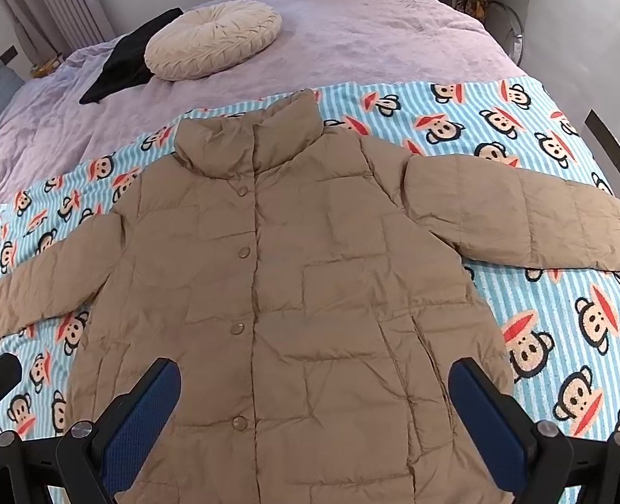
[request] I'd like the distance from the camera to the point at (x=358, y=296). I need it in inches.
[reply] about 13.5 in
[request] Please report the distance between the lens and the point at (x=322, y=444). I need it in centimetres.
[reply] about 26.7 cm
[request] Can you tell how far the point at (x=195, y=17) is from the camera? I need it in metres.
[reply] about 0.680 m
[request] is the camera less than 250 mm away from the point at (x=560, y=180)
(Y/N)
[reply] N
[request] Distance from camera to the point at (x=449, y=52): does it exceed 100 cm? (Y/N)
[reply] N
